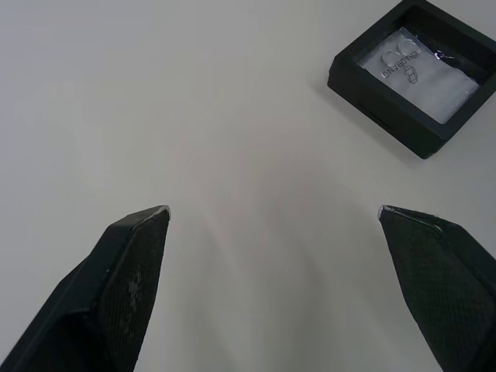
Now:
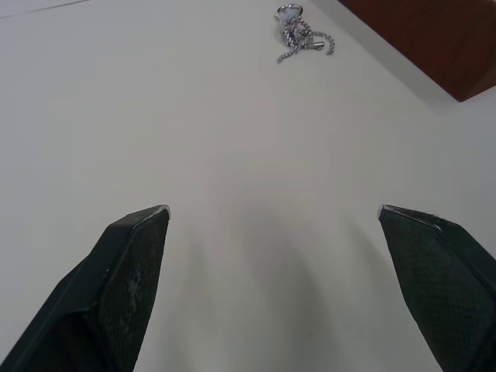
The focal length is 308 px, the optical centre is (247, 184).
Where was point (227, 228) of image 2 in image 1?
[237, 111]
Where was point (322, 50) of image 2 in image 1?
out of view
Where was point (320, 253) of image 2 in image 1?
[318, 123]
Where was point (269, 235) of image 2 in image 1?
[274, 113]
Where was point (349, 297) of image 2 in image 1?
[344, 154]
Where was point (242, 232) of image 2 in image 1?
[251, 113]
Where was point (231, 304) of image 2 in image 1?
[245, 167]
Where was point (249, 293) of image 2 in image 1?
[260, 158]
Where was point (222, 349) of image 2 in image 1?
[241, 198]
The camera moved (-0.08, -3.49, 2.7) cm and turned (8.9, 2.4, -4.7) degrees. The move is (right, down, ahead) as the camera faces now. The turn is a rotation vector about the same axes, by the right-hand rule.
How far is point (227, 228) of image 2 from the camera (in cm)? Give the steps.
In image 1: (237, 111)
Lens distortion: small
Without the rotation = (237, 111) rotated by (-8.9, -2.4, 4.7) degrees = (228, 159)
Parallax in y = 159 - 228 = -69 px
Pixels from centre = 159 - 184 = -25 px
Depth = (focal length * move down - pixels from centre * move ahead) / parallax = (308 * (-3.49) - (-25) * 2.7) / (-69) = (-1074.92 - (-67.5)) / (-69) = -1007.42 / (-69) = 14.6 cm
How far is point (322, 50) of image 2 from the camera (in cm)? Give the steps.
In image 1: out of view, so can't triangulate
Estimated depth ≈ 22.3 cm
